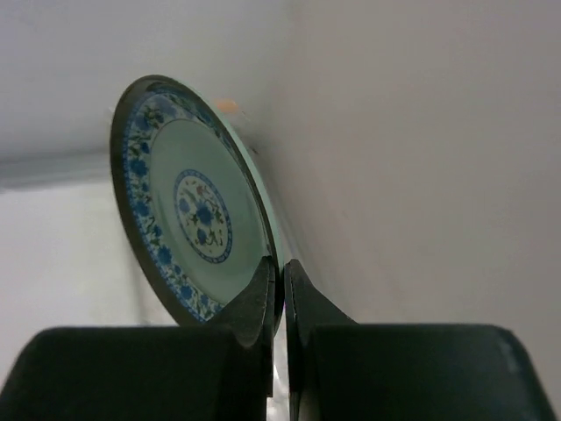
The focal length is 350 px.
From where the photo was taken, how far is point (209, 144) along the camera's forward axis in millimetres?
162

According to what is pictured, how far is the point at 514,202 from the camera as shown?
258 mm

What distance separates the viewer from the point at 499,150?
0.852 feet

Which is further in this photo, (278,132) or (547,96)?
(278,132)

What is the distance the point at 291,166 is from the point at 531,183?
1.195 feet

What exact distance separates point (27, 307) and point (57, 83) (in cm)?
29.2

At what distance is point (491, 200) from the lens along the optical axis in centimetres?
27.3

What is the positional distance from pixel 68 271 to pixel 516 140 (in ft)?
1.717

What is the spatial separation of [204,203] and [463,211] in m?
0.230

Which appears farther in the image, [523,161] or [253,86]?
[253,86]

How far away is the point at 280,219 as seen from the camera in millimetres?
592

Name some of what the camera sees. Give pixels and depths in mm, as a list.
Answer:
- blue-green plate (188,219): 192 mm

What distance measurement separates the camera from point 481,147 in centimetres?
27.2

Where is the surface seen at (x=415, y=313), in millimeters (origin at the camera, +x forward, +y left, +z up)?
(377, -141, -108)

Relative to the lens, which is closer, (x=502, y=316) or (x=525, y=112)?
(x=525, y=112)

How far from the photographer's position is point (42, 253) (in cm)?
46.0

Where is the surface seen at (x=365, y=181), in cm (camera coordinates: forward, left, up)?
(40.8, -9.2, 3.9)

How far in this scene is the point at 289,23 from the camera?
0.481 meters
